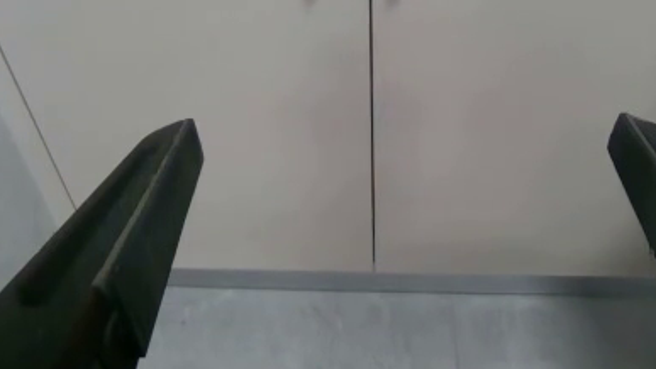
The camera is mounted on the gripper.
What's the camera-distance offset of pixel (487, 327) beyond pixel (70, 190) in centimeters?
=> 11.5 cm
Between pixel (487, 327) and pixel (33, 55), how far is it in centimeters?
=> 66.7 cm
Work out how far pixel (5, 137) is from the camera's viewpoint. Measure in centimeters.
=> 63.4 cm
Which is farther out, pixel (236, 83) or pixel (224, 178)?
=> pixel (224, 178)
